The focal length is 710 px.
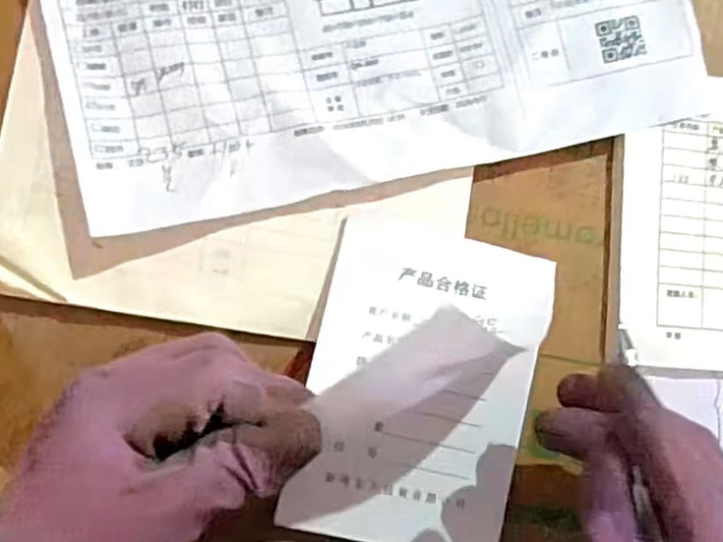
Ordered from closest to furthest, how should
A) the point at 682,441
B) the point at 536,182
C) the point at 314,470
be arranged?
the point at 682,441
the point at 314,470
the point at 536,182

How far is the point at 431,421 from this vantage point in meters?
0.32

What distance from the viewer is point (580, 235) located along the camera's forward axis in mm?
335

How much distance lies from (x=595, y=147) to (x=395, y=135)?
9.8 centimetres

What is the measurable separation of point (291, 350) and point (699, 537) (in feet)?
0.62

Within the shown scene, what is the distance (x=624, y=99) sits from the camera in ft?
1.10

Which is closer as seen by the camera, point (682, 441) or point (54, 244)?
point (682, 441)

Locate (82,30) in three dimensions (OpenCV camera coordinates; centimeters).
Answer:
(-12.1, -10.5, 33.2)

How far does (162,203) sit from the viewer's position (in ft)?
1.05

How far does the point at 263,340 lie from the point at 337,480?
2.83 inches

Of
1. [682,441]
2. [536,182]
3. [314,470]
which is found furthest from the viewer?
[536,182]

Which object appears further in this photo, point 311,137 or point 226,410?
point 311,137

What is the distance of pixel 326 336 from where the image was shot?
305mm

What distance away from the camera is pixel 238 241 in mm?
326

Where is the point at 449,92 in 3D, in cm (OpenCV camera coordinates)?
(4.3, -8.4, 33.8)

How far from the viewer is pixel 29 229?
324 millimetres

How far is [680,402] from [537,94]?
162mm

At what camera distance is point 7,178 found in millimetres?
330

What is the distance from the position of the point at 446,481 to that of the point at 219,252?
0.14 m

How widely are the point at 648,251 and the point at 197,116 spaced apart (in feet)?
0.71

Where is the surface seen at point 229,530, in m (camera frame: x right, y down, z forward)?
(-0.057, 0.114, 0.309)

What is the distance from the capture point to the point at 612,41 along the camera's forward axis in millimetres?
339
